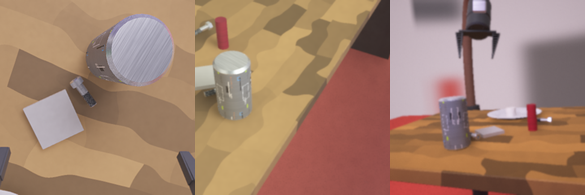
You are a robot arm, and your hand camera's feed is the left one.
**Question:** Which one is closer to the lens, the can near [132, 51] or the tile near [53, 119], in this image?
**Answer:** The can

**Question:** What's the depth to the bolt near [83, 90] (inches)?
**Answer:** 12.0 inches

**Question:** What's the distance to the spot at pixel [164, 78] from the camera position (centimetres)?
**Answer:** 34.4 centimetres

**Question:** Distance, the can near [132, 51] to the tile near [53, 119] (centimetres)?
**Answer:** 16.0 centimetres

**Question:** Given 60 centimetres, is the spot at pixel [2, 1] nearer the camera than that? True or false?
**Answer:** True

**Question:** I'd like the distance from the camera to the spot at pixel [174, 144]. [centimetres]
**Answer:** 36.3 centimetres

